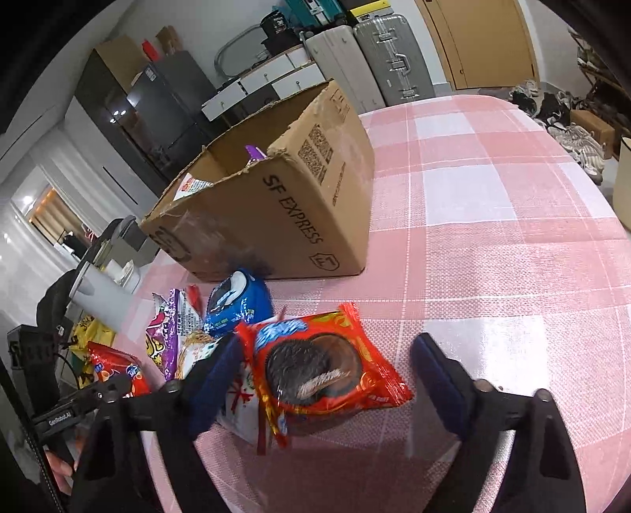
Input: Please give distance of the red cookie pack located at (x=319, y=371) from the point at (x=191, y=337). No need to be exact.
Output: 5 in.
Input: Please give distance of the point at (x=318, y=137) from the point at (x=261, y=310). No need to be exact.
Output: 6 in.
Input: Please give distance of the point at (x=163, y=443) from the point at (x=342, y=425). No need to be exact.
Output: 5 in.
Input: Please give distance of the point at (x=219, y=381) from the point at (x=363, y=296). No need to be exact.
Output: 5 in.
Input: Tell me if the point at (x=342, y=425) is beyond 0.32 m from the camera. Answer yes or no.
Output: No.
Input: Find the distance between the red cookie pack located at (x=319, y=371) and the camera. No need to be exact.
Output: 5 in.
